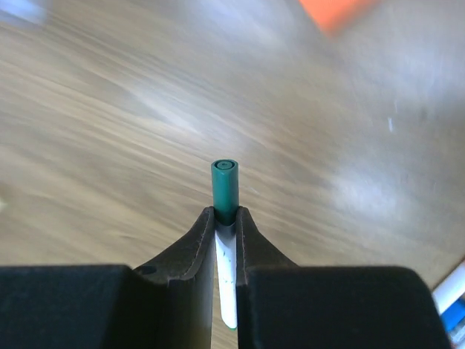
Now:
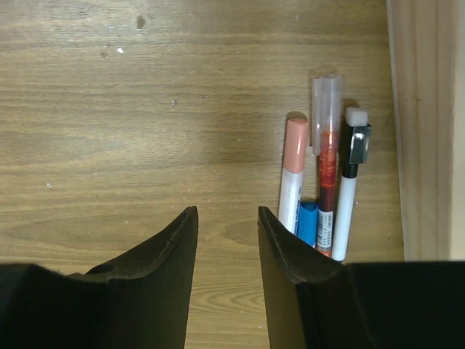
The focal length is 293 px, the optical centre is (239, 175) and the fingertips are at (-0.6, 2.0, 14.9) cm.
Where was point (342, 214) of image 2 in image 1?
out of view
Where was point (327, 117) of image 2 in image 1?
out of view
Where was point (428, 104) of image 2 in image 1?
out of view
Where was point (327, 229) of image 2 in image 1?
out of view
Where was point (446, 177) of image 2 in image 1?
out of view
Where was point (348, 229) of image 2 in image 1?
out of view
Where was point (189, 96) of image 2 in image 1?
[422, 178]
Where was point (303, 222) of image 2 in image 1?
[451, 313]
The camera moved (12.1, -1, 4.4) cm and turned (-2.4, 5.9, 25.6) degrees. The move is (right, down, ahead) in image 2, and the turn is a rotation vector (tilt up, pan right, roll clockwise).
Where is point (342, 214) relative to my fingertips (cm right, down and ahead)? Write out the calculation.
Same point in image 1: out of view, so can't triangulate
Estimated depth ≈ 18.7 cm
Right of the camera = (x - centre x) × depth / focal length = (342 - 239) × 18.7 / 293 = 6.6 cm
Down from the camera = (y - centre y) × depth / focal length = (214 - 175) × 18.7 / 293 = 2.5 cm
From the fingertips = (right, down, depth) - fingertips = (6.6, 2.5, 18.7) - (-0.6, 2.0, 14.9) = (7.2, 0.5, 3.8) cm
If I closed now, would that point be between the fingertips? no
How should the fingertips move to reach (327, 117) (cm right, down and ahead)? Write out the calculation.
Same point in image 1: out of view, so can't triangulate
Estimated depth ≈ 15.9 cm
Right of the camera = (x - centre x) × depth / focal length = (327 - 239) × 15.9 / 293 = 4.8 cm
Down from the camera = (y - centre y) × depth / focal length = (117 - 175) × 15.9 / 293 = -3.1 cm
From the fingertips = (right, down, depth) - fingertips = (4.8, -3.1, 15.9) - (-0.6, 2.0, 14.9) = (5.4, -5.1, 1.0) cm
If I closed now, would that point be between the fingertips? no
